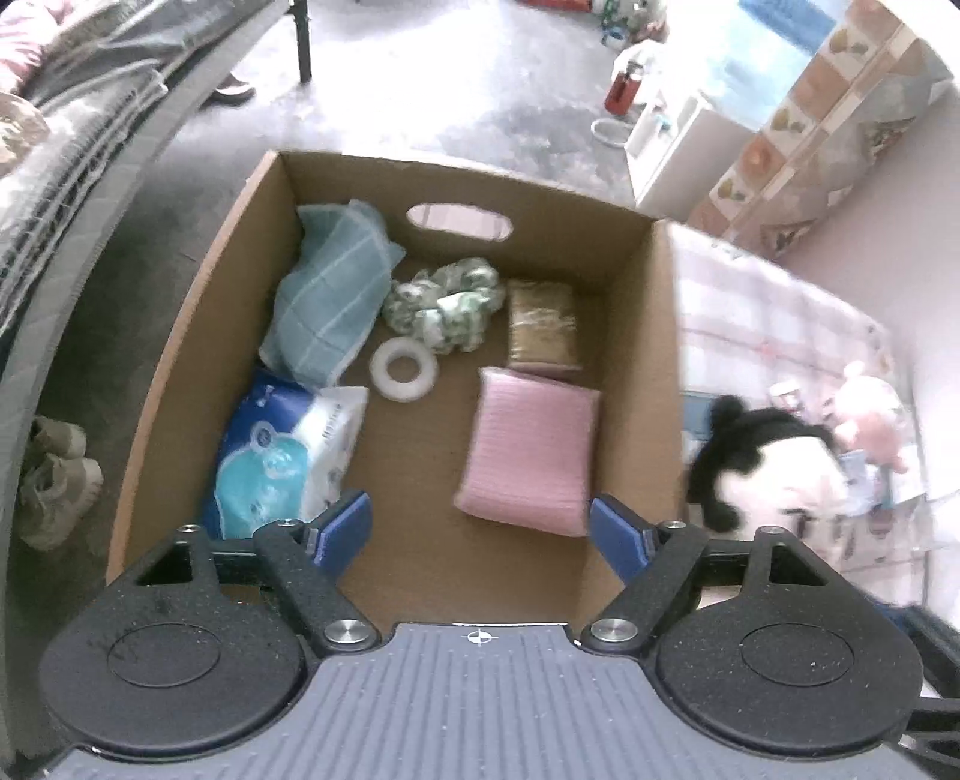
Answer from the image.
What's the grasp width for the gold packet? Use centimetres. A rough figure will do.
5 cm wide.
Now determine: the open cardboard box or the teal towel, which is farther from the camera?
I think the teal towel.
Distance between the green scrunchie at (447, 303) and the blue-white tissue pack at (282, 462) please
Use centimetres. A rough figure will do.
Looks like 16 cm.
